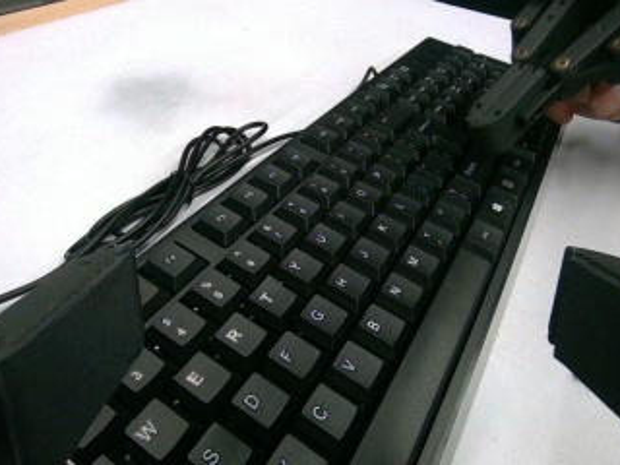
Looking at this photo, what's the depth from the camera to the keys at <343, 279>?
about 6.5 in
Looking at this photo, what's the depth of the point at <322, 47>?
about 14.7 in
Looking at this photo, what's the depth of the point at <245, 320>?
about 5.8 in
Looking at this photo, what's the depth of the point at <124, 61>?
about 12.8 in
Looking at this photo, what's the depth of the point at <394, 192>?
about 8.5 in
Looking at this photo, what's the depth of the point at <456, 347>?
about 6.0 in
